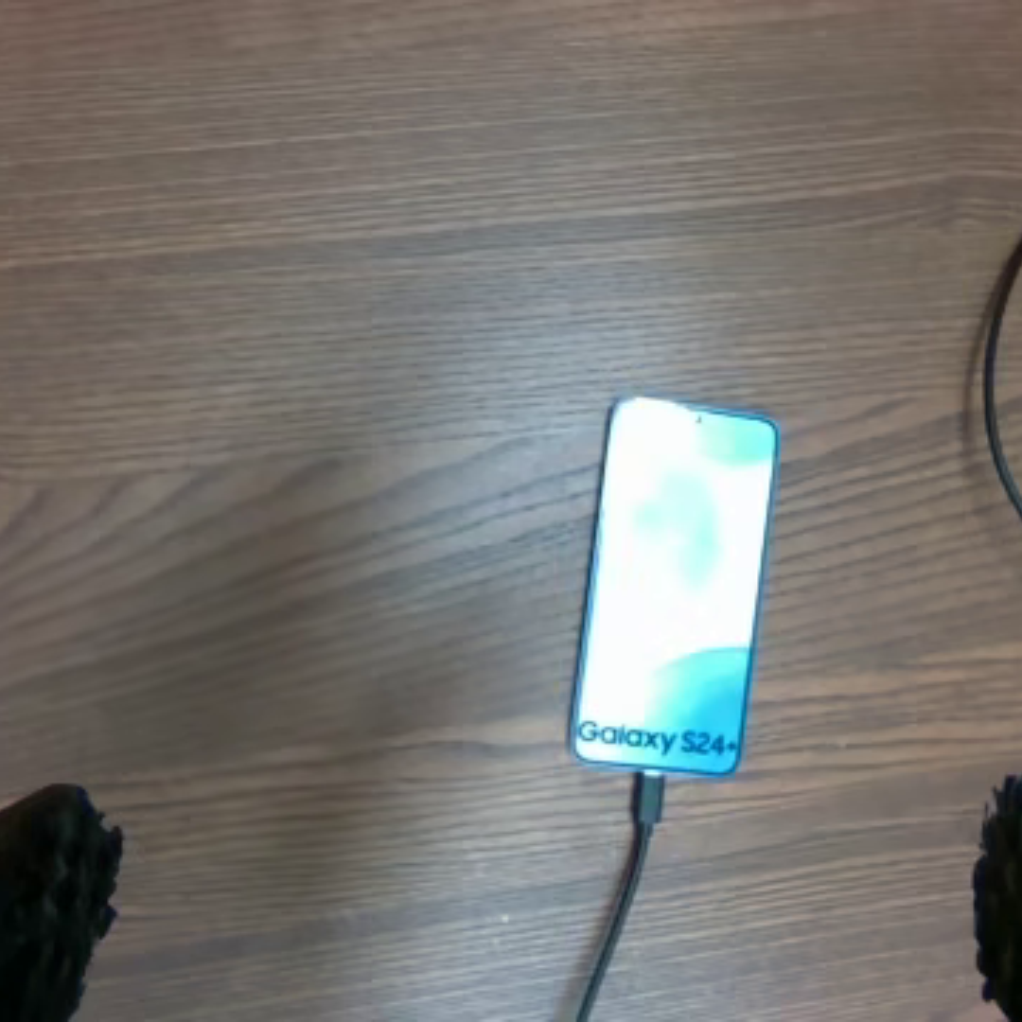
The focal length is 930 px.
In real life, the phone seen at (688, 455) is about 6.2 inches long.
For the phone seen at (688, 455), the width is 2.9 inches.
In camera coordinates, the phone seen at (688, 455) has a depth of 15.8 inches.
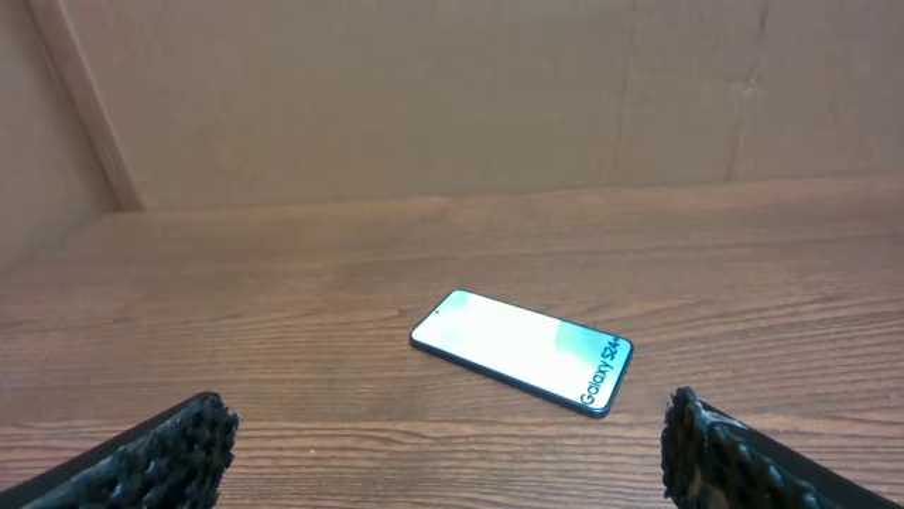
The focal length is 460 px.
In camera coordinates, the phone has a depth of 13.1 inches.
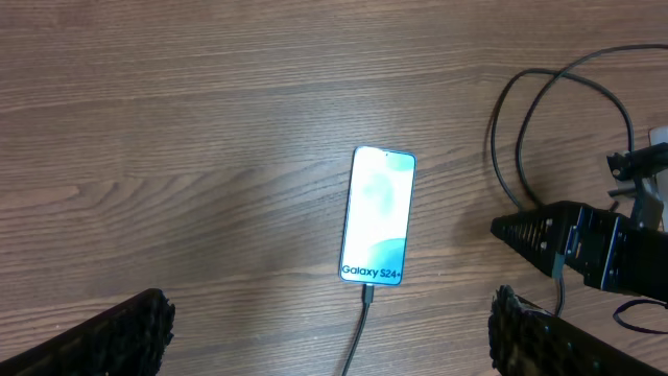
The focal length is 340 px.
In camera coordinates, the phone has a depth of 15.8 inches.
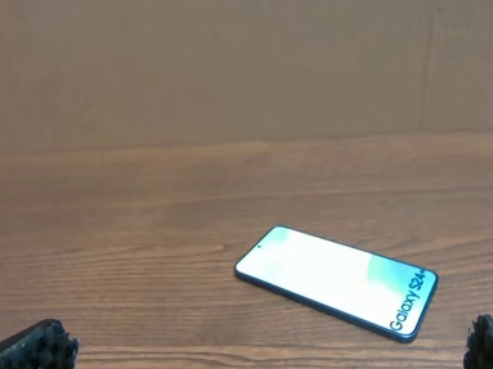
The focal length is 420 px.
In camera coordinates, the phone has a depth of 13.1 inches.
